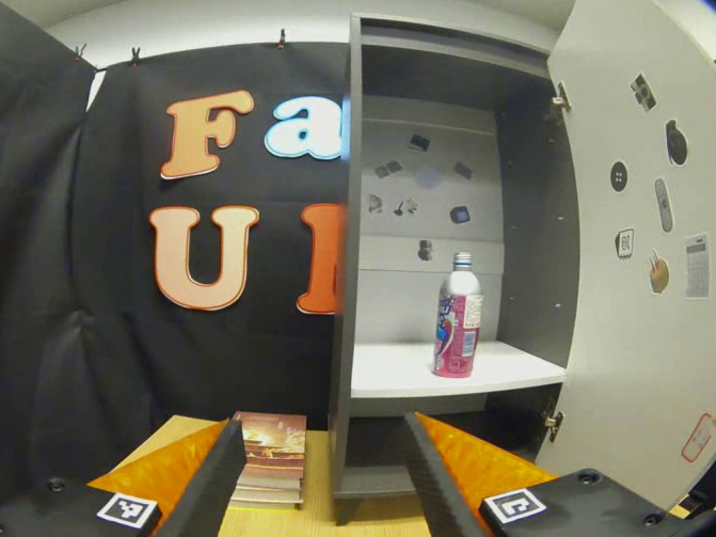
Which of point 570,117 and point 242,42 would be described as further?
point 242,42

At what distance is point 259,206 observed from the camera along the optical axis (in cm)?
85.8

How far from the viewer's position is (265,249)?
85.3 centimetres

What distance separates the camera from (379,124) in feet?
2.374

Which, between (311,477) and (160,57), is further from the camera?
(160,57)

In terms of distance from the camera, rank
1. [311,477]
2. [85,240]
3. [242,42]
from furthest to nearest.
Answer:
1. [242,42]
2. [85,240]
3. [311,477]

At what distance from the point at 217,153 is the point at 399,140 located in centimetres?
50.8

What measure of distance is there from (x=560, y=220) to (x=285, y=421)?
0.721 meters

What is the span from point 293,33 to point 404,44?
0.755 metres

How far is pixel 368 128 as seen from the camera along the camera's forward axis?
722 millimetres

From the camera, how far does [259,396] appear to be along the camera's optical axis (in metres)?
0.848

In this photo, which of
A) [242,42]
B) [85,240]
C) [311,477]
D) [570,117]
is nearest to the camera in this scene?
[570,117]

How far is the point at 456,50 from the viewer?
0.441 meters

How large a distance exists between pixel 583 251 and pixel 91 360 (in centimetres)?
120.8

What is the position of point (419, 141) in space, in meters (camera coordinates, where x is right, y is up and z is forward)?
(0.149, 0.330, 0.731)

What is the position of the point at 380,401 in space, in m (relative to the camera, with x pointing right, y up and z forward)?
(0.055, -0.328, 0.690)

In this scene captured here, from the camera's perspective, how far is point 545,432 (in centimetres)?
45.0

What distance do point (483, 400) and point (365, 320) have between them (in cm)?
36.4

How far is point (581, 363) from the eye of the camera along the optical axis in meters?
0.419

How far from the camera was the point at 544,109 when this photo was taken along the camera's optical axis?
1.700 ft

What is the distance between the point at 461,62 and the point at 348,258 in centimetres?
43.8

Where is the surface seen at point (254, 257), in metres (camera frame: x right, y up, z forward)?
(-0.266, 0.031, 0.849)

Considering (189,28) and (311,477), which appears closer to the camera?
(311,477)
